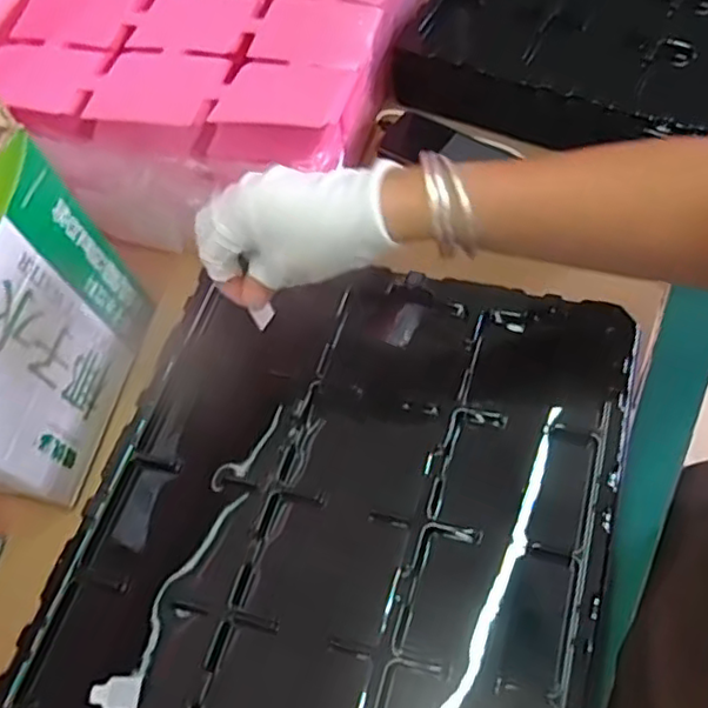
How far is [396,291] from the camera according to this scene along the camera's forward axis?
55.2cm

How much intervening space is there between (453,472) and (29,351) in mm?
290

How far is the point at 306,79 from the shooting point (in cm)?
55.9

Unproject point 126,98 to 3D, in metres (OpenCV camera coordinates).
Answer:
(-0.171, -0.196, 0.581)

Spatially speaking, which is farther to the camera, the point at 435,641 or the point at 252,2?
the point at 252,2

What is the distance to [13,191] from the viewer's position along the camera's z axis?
18.65 inches

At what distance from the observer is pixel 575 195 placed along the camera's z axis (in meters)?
0.404

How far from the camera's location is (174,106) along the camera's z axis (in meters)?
0.566

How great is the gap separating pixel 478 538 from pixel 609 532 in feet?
0.270

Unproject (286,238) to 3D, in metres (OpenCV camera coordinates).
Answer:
(-0.037, -0.066, 0.423)

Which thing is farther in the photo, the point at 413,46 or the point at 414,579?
the point at 413,46

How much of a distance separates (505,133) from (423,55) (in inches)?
4.04

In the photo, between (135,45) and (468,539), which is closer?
(468,539)

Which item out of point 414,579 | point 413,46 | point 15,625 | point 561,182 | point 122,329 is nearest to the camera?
point 561,182

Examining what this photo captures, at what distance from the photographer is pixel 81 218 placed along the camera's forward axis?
0.540 meters

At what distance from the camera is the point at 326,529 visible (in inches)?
19.06

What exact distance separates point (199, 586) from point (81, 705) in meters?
0.089

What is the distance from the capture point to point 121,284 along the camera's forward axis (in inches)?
23.17

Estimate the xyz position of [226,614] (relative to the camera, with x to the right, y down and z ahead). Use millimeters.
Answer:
(-76, 159, 459)

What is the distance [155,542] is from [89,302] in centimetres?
18.3

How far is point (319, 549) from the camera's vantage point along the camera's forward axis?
48.1 cm

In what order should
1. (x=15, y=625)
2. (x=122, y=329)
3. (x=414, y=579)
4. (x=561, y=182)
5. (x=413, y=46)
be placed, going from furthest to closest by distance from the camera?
1. (x=413, y=46)
2. (x=122, y=329)
3. (x=15, y=625)
4. (x=414, y=579)
5. (x=561, y=182)

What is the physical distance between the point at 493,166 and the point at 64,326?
320 millimetres
